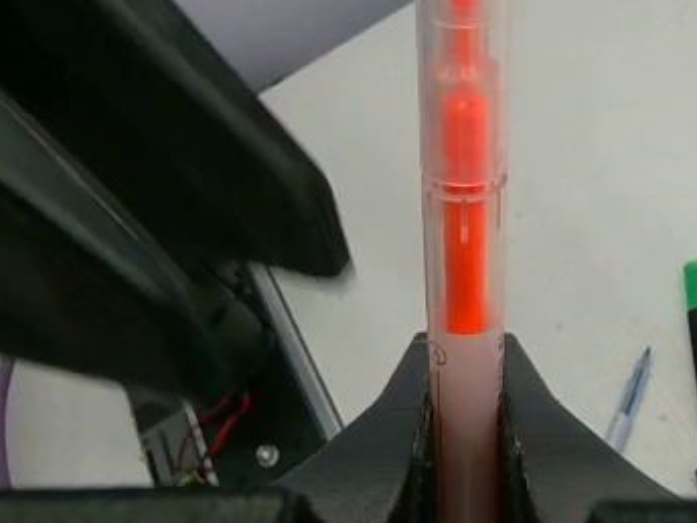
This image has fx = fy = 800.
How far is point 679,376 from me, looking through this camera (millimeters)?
Around 436mm.
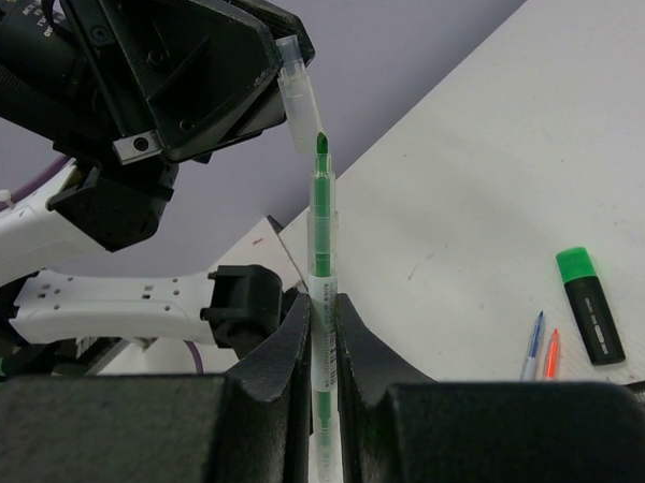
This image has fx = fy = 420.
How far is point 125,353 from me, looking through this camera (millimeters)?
Around 771mm.
